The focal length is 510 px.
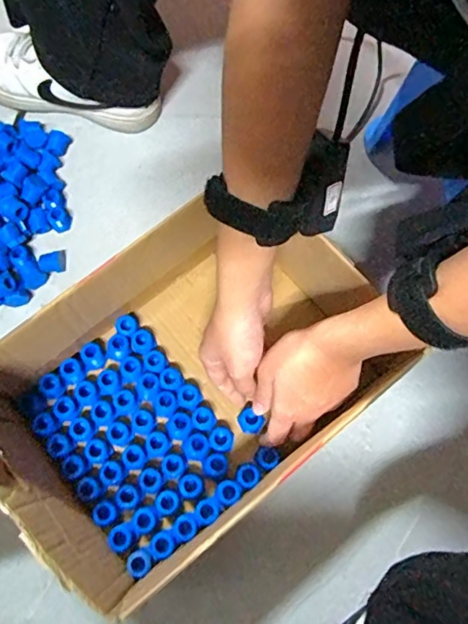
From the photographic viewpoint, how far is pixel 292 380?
1.278 feet

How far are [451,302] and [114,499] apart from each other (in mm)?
324

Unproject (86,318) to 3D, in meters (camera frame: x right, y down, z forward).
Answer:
(-0.132, 0.006, 0.449)

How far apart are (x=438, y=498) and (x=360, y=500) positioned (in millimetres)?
69

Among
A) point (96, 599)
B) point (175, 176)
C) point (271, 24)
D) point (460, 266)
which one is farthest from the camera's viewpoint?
point (175, 176)

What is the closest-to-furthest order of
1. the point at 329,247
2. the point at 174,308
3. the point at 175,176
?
the point at 329,247 < the point at 174,308 < the point at 175,176

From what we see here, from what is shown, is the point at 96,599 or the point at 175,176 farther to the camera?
the point at 175,176

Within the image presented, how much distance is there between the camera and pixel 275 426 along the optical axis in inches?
16.61

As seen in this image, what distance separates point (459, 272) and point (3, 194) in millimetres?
447

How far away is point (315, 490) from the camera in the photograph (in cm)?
48.8

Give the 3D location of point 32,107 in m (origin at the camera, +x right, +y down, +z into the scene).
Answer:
(-0.238, -0.241, 0.585)

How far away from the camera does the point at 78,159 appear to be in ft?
1.919

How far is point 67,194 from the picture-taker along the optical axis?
22.17 inches

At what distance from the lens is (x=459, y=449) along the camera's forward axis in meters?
0.495

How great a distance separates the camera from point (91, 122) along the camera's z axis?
0.594 meters

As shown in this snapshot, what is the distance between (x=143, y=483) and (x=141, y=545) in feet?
0.162

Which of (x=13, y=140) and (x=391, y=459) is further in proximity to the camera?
(x=13, y=140)

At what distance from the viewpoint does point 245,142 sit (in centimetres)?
27.1

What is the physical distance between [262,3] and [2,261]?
381 millimetres

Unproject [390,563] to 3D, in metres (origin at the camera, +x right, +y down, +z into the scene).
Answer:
(0.134, 0.216, 0.454)

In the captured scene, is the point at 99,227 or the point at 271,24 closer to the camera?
the point at 271,24

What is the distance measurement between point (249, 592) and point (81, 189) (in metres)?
0.442

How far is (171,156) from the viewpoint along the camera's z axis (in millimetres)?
595
